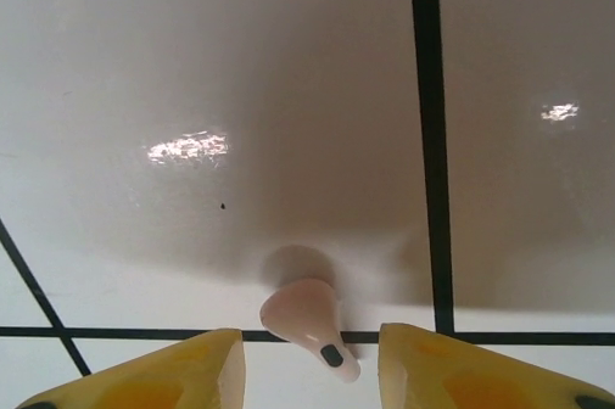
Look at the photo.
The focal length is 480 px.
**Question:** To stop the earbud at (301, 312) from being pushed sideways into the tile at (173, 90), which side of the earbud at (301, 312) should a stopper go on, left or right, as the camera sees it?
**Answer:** Left

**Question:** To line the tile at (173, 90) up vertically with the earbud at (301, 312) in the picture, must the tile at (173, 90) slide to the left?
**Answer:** No

